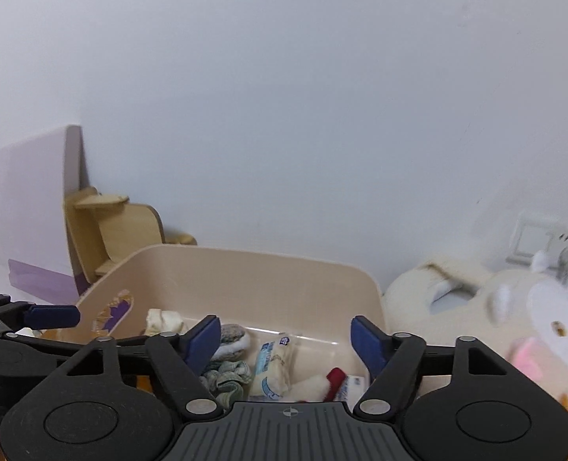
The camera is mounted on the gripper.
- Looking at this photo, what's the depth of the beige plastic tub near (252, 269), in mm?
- 356mm
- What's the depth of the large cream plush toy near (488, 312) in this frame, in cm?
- 22.6cm
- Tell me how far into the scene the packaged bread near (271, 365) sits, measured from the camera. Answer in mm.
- 290mm
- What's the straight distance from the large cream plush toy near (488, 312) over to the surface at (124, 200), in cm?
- 52.9cm
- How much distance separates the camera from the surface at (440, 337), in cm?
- 24.0cm
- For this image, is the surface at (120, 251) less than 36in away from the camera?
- yes
